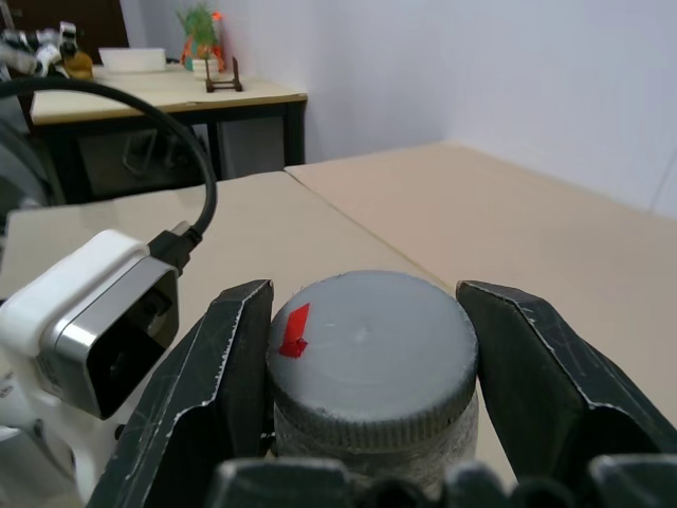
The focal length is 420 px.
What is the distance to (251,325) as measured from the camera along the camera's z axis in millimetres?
78

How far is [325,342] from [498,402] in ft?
0.119

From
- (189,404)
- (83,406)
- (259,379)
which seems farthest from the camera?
(83,406)

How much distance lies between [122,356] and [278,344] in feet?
0.203

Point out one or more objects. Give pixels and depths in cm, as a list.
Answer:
- lid (368, 344): 8.6 cm

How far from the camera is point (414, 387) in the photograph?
0.077 meters

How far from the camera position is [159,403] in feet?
0.199

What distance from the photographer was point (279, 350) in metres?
0.087

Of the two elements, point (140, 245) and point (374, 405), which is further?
point (140, 245)

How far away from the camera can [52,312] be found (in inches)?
4.38

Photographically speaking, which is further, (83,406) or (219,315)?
(83,406)

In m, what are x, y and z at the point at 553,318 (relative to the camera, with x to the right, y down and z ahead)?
(0.038, 0.011, 0.071)

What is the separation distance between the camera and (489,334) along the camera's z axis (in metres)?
0.086

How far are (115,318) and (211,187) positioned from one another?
8.2 cm

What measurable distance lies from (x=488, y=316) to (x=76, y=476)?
0.484 ft

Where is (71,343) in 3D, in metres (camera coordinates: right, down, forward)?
(-0.069, 0.024, 0.109)

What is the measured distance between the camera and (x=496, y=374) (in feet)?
0.268

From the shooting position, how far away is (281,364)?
0.277 feet
